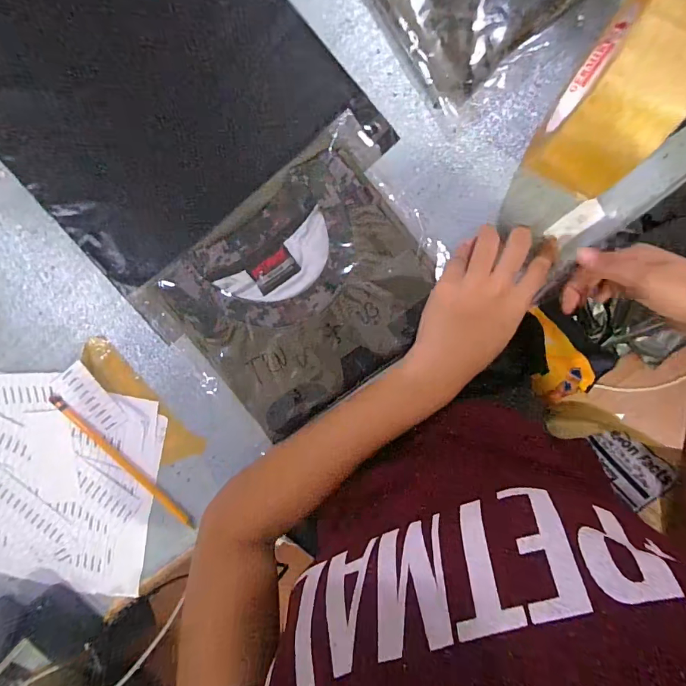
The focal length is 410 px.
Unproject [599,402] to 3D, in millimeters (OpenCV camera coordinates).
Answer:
(679, 158, 1083)

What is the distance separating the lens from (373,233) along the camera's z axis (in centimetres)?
34.7

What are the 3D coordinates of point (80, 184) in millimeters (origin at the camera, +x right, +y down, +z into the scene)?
(-236, -142, 367)

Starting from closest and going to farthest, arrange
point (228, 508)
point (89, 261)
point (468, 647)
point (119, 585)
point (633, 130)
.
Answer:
point (468, 647) → point (633, 130) → point (228, 508) → point (89, 261) → point (119, 585)

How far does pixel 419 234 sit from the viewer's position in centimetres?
34.9

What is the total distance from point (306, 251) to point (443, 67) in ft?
0.60

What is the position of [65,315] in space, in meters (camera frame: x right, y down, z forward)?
(-0.263, -0.026, 0.387)

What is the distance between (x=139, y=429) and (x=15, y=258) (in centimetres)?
19.3

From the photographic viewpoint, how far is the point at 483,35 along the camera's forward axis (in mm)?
318

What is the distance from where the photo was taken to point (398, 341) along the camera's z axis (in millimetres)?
357

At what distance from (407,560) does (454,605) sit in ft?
0.11

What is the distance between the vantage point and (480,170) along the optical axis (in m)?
0.34

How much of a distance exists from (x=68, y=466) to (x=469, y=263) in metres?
0.42

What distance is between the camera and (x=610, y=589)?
17.0 centimetres

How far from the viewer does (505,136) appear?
1.111 feet

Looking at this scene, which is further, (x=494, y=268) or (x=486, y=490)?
(x=494, y=268)

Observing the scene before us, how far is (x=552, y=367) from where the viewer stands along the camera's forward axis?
0.58 meters

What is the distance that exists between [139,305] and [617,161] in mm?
385

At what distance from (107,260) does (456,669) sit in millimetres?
397

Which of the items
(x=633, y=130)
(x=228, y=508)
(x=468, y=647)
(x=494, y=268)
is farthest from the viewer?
(x=228, y=508)

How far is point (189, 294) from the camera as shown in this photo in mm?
363

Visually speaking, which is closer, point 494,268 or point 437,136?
point 494,268

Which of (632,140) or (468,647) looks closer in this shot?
(468,647)
